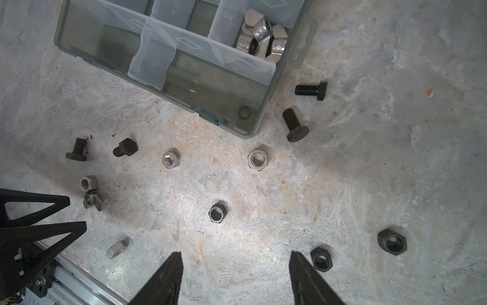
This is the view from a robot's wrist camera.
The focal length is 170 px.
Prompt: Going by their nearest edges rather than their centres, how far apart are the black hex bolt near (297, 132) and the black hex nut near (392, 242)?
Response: Around 12.6 cm

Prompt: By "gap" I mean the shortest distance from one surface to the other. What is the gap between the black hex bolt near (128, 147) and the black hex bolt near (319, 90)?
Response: Around 23.3 cm

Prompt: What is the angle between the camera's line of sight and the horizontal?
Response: Around 79 degrees

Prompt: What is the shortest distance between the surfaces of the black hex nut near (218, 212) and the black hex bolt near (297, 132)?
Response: Around 11.3 cm

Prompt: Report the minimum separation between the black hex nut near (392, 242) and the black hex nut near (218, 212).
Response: Around 17.3 cm

